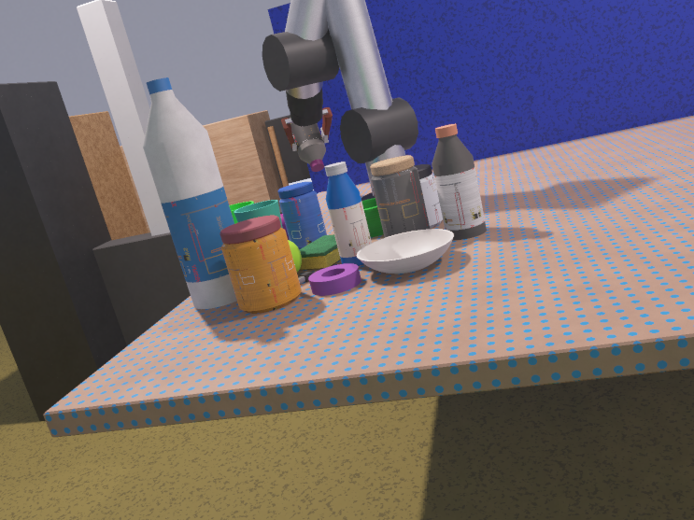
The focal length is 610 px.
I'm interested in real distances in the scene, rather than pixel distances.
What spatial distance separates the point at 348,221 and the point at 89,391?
0.395 meters

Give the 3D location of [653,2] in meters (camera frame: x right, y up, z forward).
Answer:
(0.692, 0.583, 1.370)

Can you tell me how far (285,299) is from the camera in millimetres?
769

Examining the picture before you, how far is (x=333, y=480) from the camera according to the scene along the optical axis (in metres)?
1.490

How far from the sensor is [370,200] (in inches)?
42.91

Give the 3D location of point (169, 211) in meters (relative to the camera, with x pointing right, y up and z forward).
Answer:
(-0.238, 0.065, 0.818)

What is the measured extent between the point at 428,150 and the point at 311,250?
29.82 inches

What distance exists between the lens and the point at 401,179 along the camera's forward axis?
2.891 ft

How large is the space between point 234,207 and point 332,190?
26.7cm

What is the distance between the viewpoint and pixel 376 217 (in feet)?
3.318

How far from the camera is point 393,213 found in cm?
89.7

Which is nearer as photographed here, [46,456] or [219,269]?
[219,269]

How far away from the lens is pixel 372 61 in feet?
3.642

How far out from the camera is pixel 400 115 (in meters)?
1.131

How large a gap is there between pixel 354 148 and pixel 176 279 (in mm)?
1234

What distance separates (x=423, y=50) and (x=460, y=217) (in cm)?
78.5

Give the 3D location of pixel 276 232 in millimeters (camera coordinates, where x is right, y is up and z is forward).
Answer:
(-88, 34, 763)

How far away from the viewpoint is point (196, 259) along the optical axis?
0.827m

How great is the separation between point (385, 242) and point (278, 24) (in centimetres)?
93.1

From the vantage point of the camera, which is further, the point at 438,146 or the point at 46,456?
the point at 46,456
